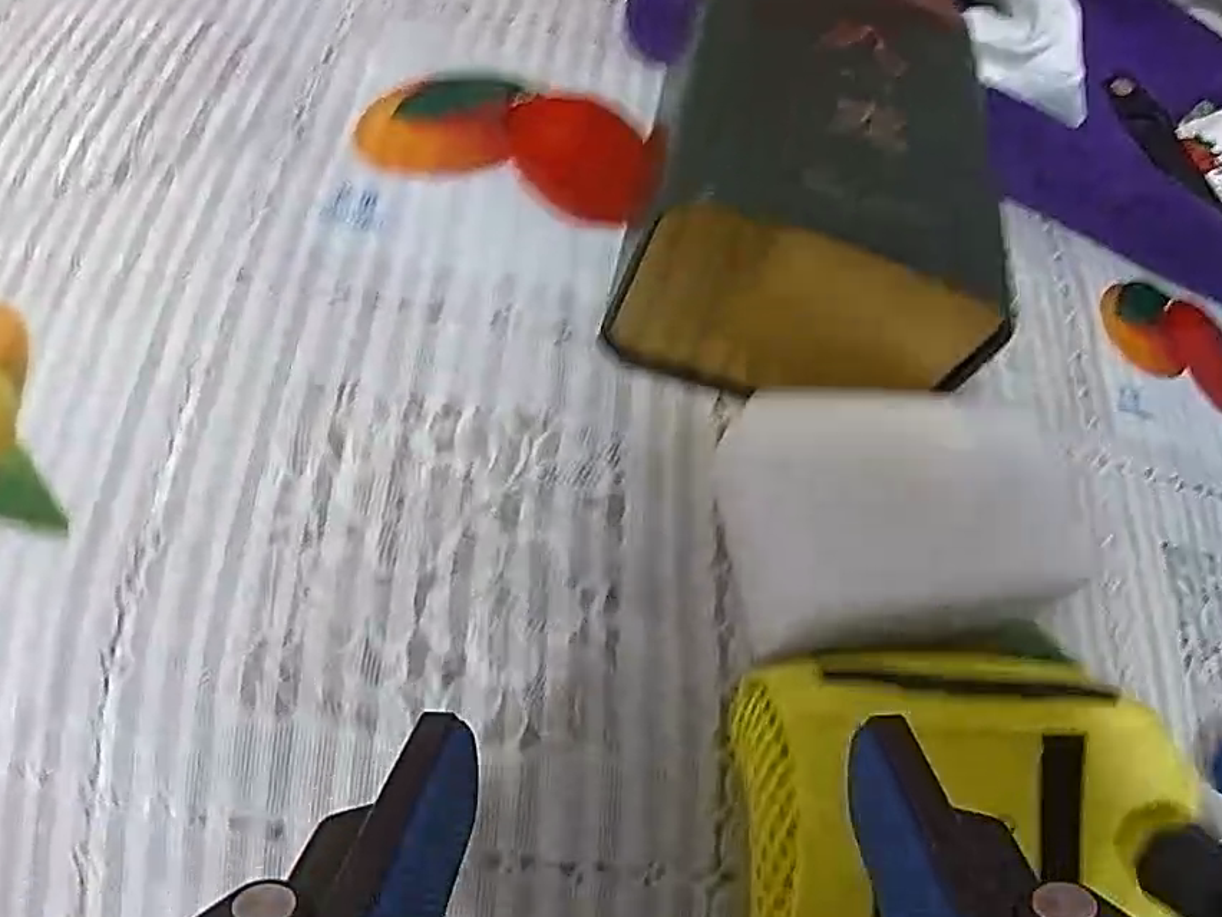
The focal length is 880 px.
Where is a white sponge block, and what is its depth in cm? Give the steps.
Pixel: (872, 520)
Endpoints: (890, 394), (920, 636)
Size in pixels = √((920 - 890)² + (636 - 394)²) = 244 px
Physical size ≈ 5.3 cm
Depth = focal length × physical size / size in pixels = 880 × 5.3 / 244 = 19.1 cm
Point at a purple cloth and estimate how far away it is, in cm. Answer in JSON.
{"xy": [1087, 177], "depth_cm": 27.0}
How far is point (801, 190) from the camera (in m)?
0.164
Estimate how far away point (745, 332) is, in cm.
19.2
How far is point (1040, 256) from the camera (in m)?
0.279
